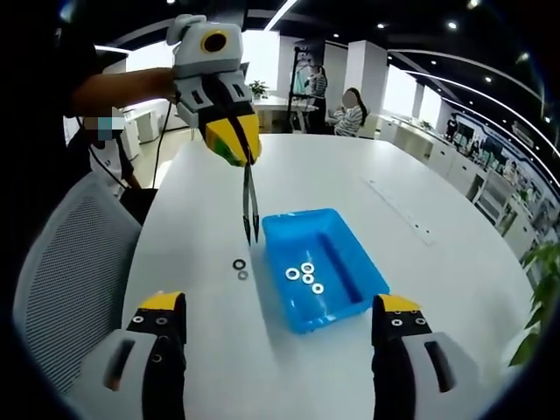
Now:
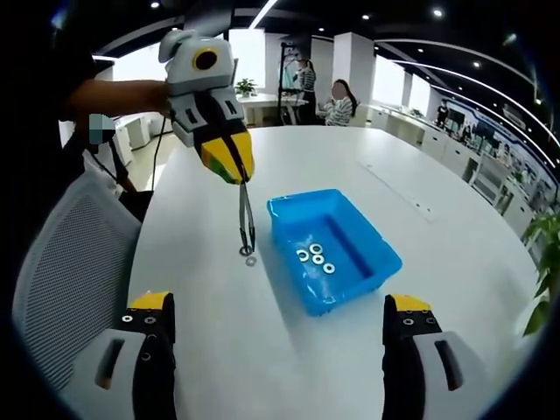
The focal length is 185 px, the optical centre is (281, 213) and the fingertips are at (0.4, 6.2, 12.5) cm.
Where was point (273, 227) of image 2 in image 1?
[266, 243]
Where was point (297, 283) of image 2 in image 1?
[285, 302]
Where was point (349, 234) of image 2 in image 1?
[342, 254]
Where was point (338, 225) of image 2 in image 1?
[331, 244]
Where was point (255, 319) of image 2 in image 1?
[242, 333]
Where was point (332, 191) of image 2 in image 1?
[328, 210]
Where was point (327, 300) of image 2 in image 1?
[313, 321]
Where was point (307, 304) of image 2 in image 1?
[293, 323]
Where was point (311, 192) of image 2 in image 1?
[307, 211]
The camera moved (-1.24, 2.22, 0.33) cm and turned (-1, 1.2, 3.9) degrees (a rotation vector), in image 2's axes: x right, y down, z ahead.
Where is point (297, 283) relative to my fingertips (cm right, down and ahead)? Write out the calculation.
Same point in image 1: (285, 302)
Lens distortion: too large to triangulate
Estimated depth ~ 20.2 cm
Right of the camera ~ 1.9 cm
Down from the camera ~ 8.1 cm
Offset = (right, down, depth) - fingertips = (1.9, 8.1, 20.2) - (0.4, 6.2, 12.5) = (1.5, 1.9, 7.7) cm
Is that point where the fingertips would close? no
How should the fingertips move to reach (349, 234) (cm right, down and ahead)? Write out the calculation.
Same point in image 1: (342, 254)
Lens distortion: too large to triangulate
Estimated depth ~ 27.1 cm
Right of the camera ~ 10.6 cm
Down from the camera ~ 3.1 cm
Offset = (right, down, depth) - fingertips = (10.6, 3.1, 27.1) - (0.4, 6.2, 12.5) = (10.2, -3.1, 14.6) cm
Is that point where the fingertips would close? no
